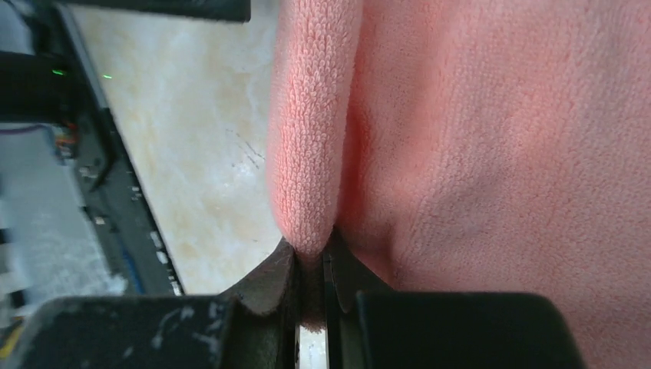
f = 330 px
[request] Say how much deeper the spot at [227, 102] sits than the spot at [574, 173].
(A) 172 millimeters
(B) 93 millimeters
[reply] (B) 93 millimeters
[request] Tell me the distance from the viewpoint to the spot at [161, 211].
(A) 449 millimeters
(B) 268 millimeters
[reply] (B) 268 millimeters
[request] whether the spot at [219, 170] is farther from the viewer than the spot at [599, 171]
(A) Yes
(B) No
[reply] (A) Yes
